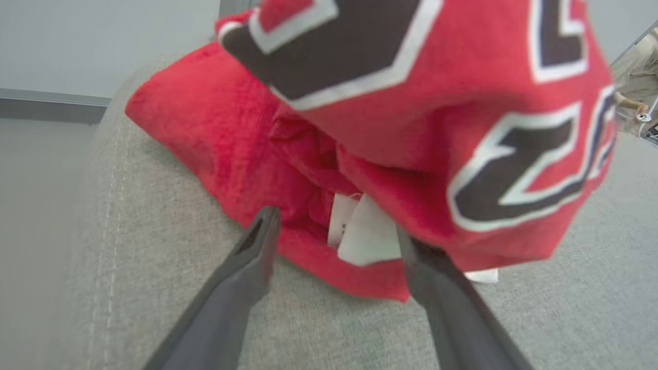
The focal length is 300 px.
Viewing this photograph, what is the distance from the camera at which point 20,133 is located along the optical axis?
1.613 ft

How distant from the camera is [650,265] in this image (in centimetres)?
22.2

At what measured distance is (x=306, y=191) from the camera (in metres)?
0.130

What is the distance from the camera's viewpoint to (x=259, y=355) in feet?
0.377

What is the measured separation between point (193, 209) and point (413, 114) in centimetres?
12.9

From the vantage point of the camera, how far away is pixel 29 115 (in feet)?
1.690

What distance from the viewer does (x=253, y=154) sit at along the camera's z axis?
0.418ft

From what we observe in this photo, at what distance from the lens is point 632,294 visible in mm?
191

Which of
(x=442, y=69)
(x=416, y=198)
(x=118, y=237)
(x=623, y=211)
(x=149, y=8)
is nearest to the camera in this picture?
(x=442, y=69)

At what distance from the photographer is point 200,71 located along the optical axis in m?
0.141

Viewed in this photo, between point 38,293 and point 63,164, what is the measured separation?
0.744 feet

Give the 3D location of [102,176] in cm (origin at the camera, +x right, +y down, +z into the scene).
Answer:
(-13.2, -0.5, 16.7)

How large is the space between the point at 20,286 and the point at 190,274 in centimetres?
41.9

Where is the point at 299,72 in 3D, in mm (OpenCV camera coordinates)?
(-6, -24, 63)

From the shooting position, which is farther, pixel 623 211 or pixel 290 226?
pixel 623 211

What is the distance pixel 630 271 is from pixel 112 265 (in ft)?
1.095

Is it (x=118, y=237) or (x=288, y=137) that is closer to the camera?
(x=288, y=137)

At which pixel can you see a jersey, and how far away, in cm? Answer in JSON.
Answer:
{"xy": [424, 94], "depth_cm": 5.8}
